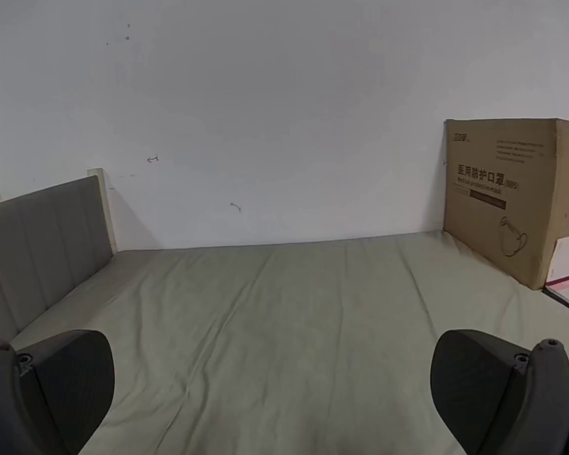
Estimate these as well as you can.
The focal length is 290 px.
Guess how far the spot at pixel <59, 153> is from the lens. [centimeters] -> roughly 102.8 centimeters
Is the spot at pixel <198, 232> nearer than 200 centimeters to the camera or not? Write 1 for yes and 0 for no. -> 1
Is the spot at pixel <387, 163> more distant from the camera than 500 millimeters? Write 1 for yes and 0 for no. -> 1
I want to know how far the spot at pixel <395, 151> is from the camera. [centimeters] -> roughly 110.3 centimeters
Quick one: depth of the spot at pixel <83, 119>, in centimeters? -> roughly 99.1 centimeters
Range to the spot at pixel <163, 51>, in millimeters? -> roughly 933 millimeters
